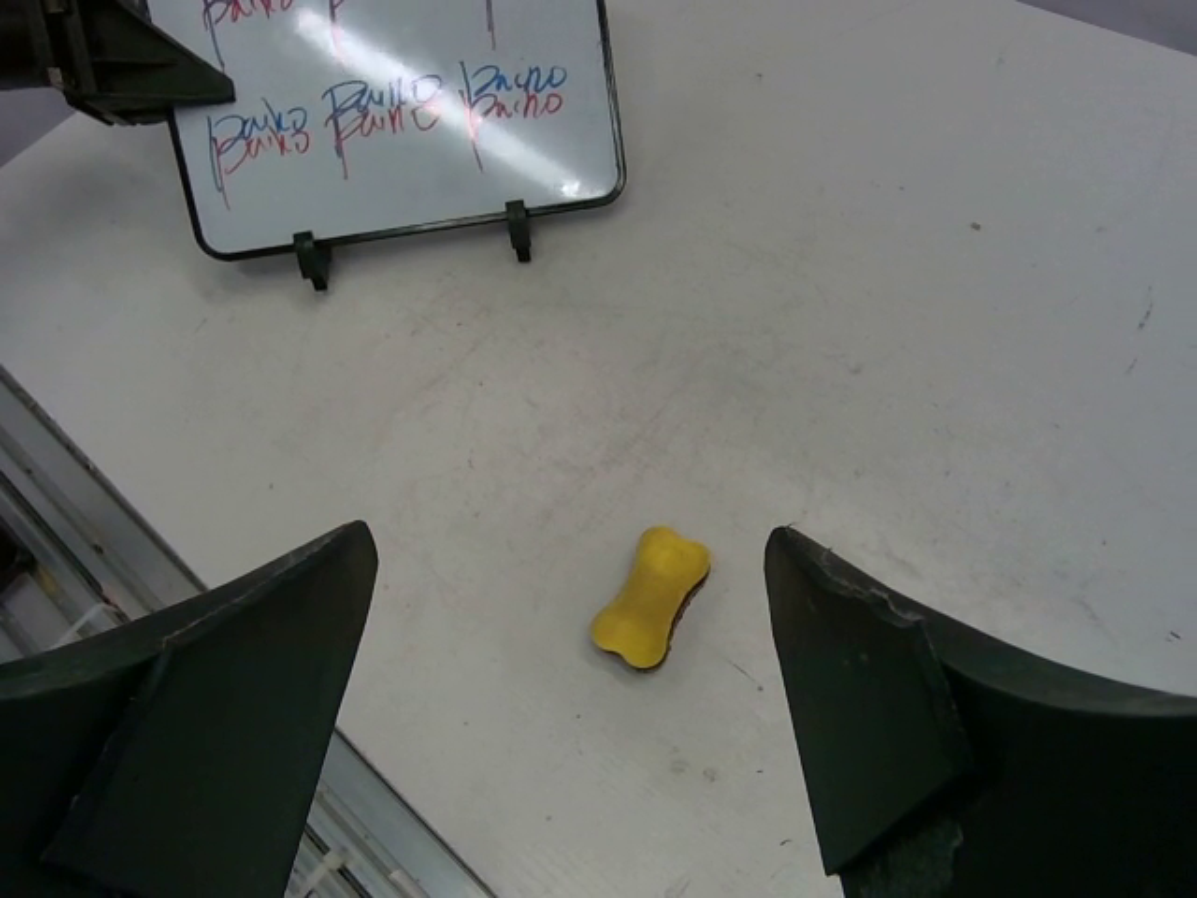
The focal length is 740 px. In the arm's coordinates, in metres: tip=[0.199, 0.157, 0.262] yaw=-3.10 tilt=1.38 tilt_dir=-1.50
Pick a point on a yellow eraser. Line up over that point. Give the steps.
Yellow eraser: pixel (633, 627)
Going straight down, the gripper lands at: (655, 725)
Error right in the image: about -0.008 m
Error up in the image: about 0.044 m
Image right, in the arm's axes = (cos(yaw), sin(yaw)) = (cos(-3.10), sin(-3.10)) = (-0.999, -0.042)
Image up, in the arm's axes = (-sin(yaw), cos(yaw)) = (0.042, -0.999)
Move = error right * image right + error up * image up = -0.008 * (-0.999, -0.042) + 0.044 * (0.042, -0.999) = (0.010, -0.044) m
Target = tip + move = (0.199, 0.157) + (0.010, -0.044) = (0.209, 0.113) m
Distance to move = sqrt(0.010^2 + (-0.044)^2) = 0.045 m
Lined up before moving (within 0.02 m)? 0.045 >= 0.02, so no
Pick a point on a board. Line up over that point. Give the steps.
Board: pixel (384, 116)
Going straight down, the gripper lands at: (655, 725)
Error right in the image: about -0.165 m
Error up in the image: about 0.376 m
Image right, in the arm's axes = (cos(yaw), sin(yaw)) = (cos(-3.10), sin(-3.10)) = (-0.999, -0.042)
Image up, in the arm's axes = (-sin(yaw), cos(yaw)) = (0.042, -0.999)
Move = error right * image right + error up * image up = -0.165 * (-0.999, -0.042) + 0.376 * (0.042, -0.999) = (0.181, -0.369) m
Target = tip + move = (0.199, 0.157) + (0.181, -0.369) = (0.380, -0.212) m
Distance to move = sqrt(0.181^2 + (-0.369)^2) = 0.411 m
Lined up before moving (within 0.02 m)? 0.411 >= 0.02, so no
